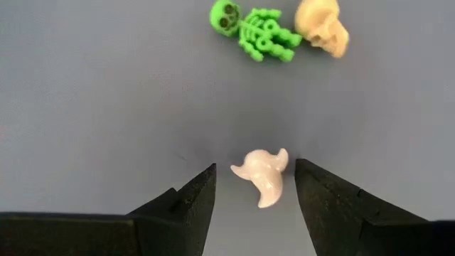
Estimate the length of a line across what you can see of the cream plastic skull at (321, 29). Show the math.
Actual size ≈ 1.7 cm
Opposite edges: (295, 29), (345, 29)
Apparent size = 345 − 295 = 50 px
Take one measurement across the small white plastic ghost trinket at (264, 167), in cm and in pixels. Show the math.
Actual size ≈ 2.3 cm
Opposite edges: (252, 151), (282, 191)
Apparent size = √((282 − 252)² + (191 − 151)²) = 50 px
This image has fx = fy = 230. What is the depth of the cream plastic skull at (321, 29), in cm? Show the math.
Depth = focal length × actual size / apparent size = 230 × 1.7 / 50 = 7.8 cm
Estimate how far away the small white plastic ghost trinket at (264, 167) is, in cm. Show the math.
Depth = focal length × actual size / apparent size = 230 × 2.3 / 50 = 10.6 cm
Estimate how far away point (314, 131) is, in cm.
10.6
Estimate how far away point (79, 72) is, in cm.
9.9
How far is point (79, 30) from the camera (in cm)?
9.4
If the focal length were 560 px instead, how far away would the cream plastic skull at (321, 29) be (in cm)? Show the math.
Depth = focal length × actual size / apparent size = 560 × 1.7 / 50 = 19.0 cm
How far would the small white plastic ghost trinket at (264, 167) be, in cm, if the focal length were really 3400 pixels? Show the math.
Depth = focal length × actual size / apparent size = 3400 × 2.3 / 50 = 156.4 cm
